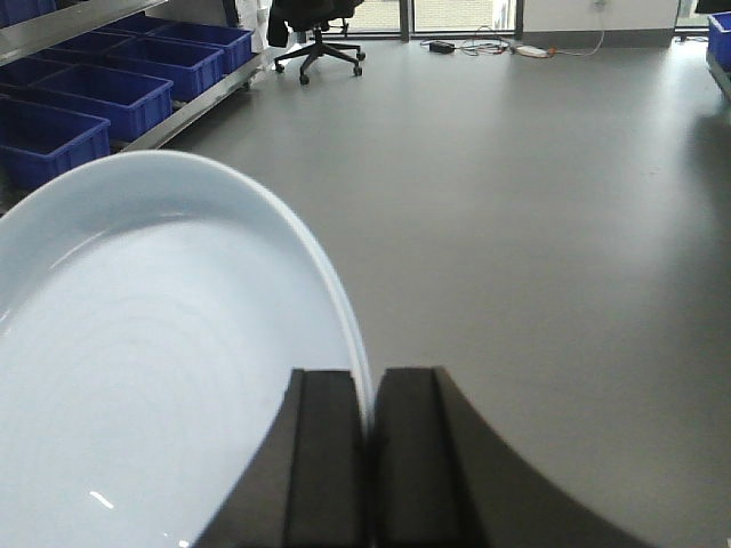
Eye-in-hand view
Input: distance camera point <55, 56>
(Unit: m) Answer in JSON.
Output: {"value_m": 2.75}
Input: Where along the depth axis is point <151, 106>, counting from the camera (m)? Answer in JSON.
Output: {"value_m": 2.44}
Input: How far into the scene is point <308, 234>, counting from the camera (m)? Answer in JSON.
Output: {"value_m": 0.15}
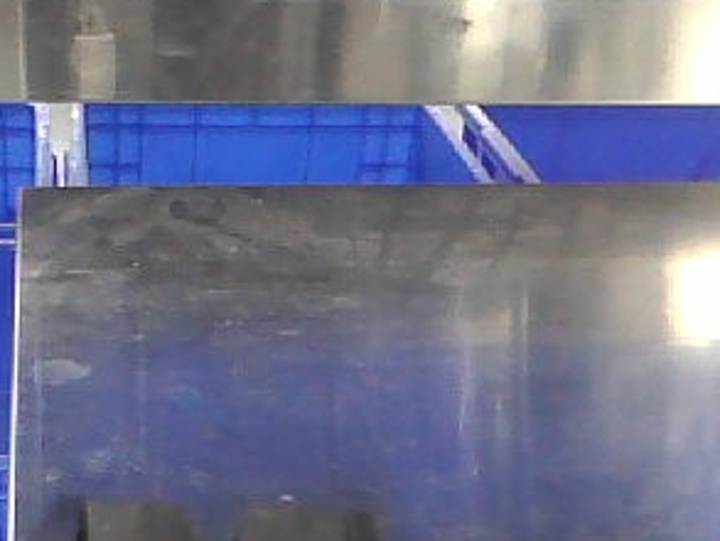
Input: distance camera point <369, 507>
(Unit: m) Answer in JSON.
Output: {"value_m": 0.41}
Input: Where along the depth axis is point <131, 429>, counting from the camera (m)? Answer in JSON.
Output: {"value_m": 0.43}
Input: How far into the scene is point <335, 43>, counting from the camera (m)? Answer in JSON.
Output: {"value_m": 0.60}
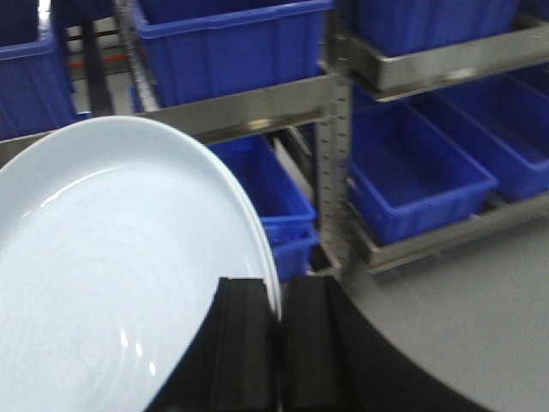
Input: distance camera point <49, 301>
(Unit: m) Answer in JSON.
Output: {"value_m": 0.19}
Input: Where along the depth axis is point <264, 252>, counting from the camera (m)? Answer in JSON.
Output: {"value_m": 0.13}
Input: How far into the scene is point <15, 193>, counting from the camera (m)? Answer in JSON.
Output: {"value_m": 0.20}
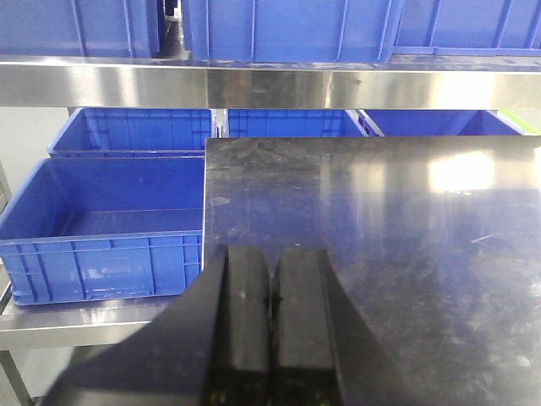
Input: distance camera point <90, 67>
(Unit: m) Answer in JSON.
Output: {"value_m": 0.54}
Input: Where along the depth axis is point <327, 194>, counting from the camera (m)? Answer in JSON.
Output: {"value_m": 0.49}
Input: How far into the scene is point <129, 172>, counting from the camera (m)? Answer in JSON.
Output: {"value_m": 1.01}
